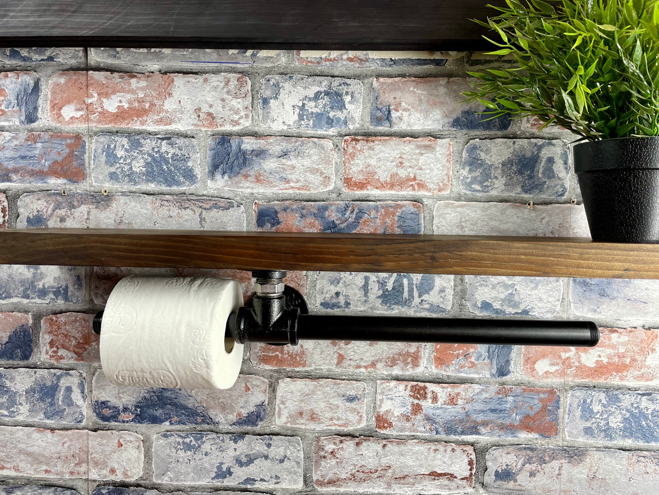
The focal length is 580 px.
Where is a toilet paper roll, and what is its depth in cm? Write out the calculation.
Position in the image: (171, 333)
Edge pixels: (101, 334), (241, 344)
Span in the image = √((241 − 101)² + (344 − 334)²) = 140 px
Physical span ≈ 9.7 cm
Depth = focal length × physical span / span in the image = 580 × 9.7 / 140 = 40.2 cm
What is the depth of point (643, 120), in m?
0.373
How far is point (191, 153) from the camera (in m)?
0.479
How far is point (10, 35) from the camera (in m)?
0.460
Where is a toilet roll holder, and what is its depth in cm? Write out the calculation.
Position in the image: (298, 325)
Edge pixels: (100, 313), (598, 337)
Span in the image = √((598 − 100)² + (337 − 313)²) = 499 px
Physical span ≈ 36.5 cm
Depth = focal length × physical span / span in the image = 580 × 36.5 / 499 = 42.4 cm
